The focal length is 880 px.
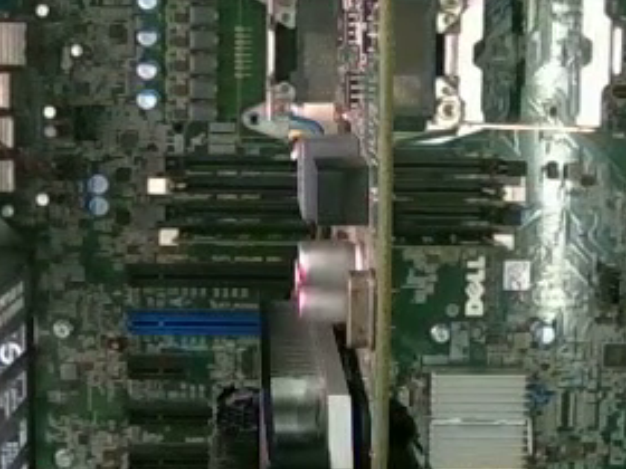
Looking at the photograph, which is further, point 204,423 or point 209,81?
point 204,423

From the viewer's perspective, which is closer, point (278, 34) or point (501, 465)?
point (278, 34)

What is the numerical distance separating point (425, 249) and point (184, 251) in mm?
104

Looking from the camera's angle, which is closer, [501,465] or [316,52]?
[316,52]

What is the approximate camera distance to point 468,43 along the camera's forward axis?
14.29 inches

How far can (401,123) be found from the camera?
1.227ft

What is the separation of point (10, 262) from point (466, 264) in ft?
0.63

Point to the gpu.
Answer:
[343,45]

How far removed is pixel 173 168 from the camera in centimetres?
36.3

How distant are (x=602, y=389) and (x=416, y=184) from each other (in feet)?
0.41

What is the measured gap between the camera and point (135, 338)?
0.39 meters

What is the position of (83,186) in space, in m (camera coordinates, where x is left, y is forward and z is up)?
(0.099, 0.374, 0.021)

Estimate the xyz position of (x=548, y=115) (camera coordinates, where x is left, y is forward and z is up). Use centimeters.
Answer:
(-10.0, 37.7, 5.1)

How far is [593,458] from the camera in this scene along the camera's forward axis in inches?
15.91

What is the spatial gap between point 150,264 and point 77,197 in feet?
0.14

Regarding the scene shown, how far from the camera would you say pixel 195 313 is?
38.3 centimetres

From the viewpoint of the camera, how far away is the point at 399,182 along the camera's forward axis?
378 mm

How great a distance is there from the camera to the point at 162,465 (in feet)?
1.29
